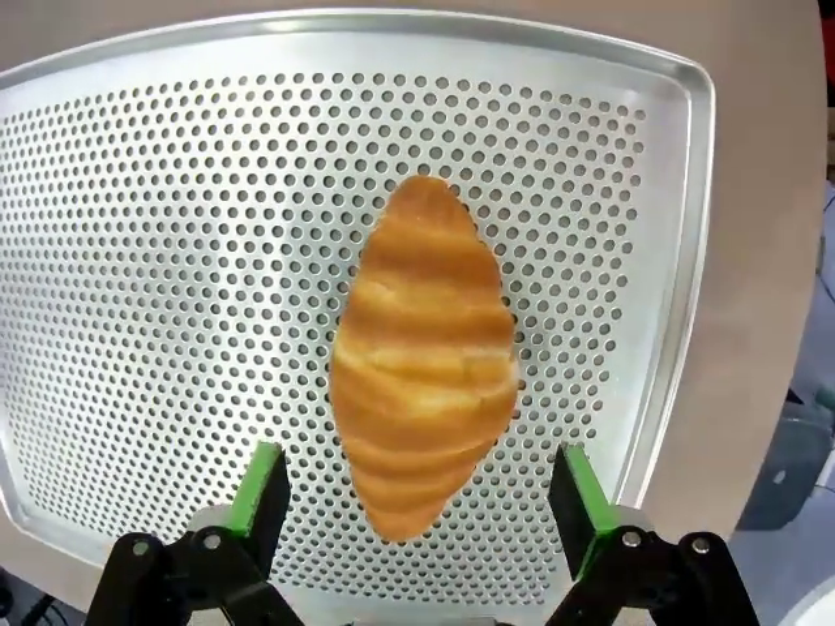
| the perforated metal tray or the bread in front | bread |
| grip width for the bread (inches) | 2.5 |
